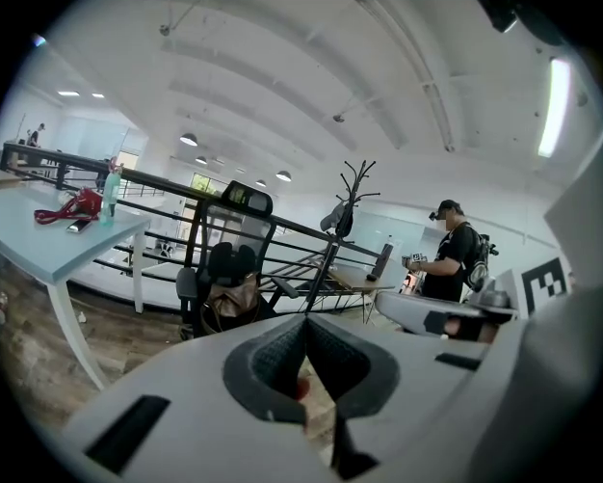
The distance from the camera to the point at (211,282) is 0.80 m.
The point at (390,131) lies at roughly 2.25 m from the camera.
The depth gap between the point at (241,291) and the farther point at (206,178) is 4.83 m.
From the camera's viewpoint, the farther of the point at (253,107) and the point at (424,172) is the point at (253,107).
